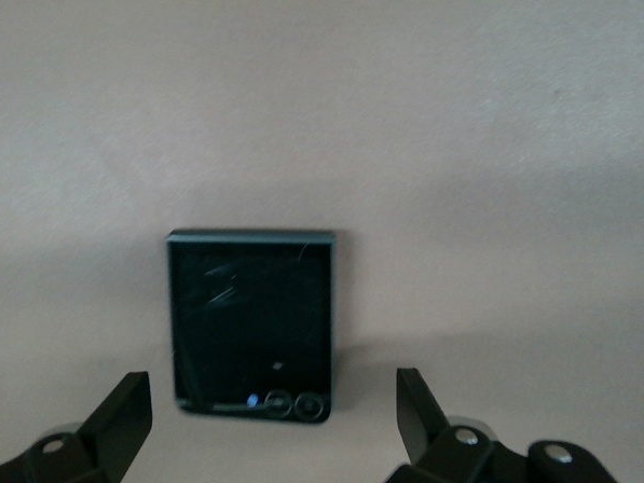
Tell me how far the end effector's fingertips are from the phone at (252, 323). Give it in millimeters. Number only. 24
